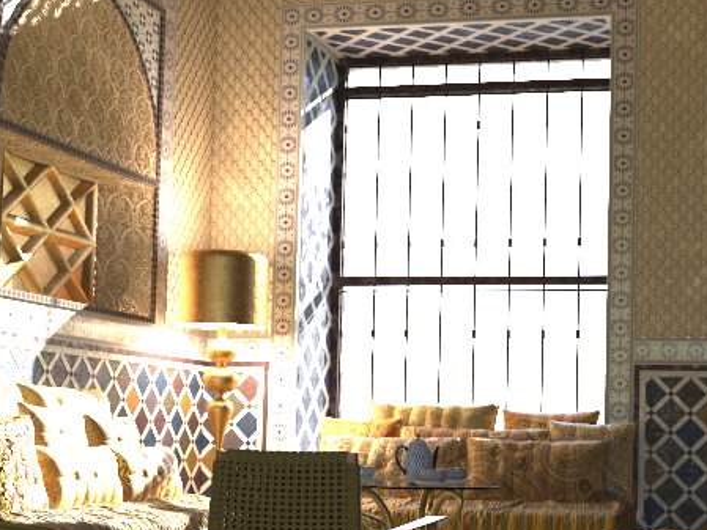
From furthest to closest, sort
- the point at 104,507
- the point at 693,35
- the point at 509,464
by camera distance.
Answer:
the point at 693,35
the point at 509,464
the point at 104,507

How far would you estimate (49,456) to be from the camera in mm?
8940

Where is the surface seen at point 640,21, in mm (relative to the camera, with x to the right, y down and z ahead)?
(2467, -2100, 11984)

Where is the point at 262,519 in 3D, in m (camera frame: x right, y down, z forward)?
(-0.37, 1.04, 5.66)

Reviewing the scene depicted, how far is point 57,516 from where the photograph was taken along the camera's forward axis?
330 inches

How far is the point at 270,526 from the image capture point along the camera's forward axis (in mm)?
5650

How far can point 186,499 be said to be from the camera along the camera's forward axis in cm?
1043

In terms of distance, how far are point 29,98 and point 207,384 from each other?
2925 millimetres

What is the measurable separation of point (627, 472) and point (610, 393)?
2.75 feet

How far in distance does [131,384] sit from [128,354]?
0.25 metres

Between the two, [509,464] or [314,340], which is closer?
[509,464]

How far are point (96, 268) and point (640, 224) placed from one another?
451 centimetres

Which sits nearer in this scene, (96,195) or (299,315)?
(96,195)

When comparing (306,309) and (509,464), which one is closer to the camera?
(509,464)

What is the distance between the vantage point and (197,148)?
1280cm

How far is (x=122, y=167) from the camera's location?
11.4m

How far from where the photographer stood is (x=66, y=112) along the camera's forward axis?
10.7 metres

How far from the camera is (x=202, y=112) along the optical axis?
1292cm

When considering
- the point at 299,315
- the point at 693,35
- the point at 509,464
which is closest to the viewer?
the point at 509,464

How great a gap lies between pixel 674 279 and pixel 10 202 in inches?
210

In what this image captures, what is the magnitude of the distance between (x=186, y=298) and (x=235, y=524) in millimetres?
6203

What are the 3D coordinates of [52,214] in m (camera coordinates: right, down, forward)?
(-2.28, -0.37, 11.03)

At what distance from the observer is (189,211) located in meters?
12.6
